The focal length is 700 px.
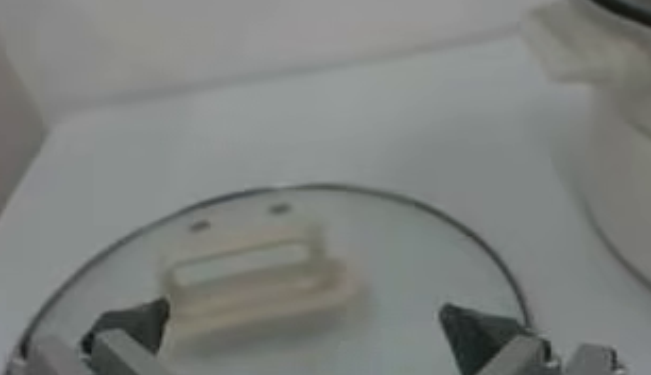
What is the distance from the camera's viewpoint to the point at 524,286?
0.398 m

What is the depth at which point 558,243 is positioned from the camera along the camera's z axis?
422 mm

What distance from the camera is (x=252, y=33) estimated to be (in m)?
0.669

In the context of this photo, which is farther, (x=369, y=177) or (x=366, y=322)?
(x=369, y=177)

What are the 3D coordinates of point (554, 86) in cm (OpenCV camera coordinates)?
(18.5, -8.3, 57.8)

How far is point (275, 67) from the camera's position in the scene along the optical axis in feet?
2.254

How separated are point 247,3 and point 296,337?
374 mm

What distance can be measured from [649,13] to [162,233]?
327 mm

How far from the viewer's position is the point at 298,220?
1.228ft

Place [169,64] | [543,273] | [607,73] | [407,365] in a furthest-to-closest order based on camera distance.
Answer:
[169,64]
[543,273]
[407,365]
[607,73]

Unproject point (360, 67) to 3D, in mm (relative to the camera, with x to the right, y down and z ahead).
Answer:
(33, -115, 667)

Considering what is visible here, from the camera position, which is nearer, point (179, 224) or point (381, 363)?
point (381, 363)

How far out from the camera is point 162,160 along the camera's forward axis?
1.905 feet

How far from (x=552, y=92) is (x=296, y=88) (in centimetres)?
22.6

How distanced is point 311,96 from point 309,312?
10.84 inches

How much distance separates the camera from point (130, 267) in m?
0.456

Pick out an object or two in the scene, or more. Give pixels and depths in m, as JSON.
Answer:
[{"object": "cover", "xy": [426, 282], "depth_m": 0.409}]

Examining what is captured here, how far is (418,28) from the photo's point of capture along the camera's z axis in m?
0.671
